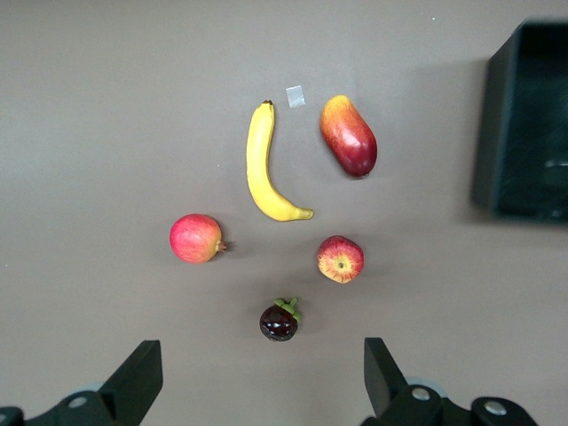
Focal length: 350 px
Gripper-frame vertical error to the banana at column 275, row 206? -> Up 4.6 centimeters.
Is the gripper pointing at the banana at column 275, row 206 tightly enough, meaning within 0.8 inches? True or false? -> False.
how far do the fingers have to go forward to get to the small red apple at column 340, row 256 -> 34.2 centimeters.
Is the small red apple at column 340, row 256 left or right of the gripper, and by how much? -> Right 8.9 centimeters.
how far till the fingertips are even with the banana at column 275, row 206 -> 37.3 centimeters.
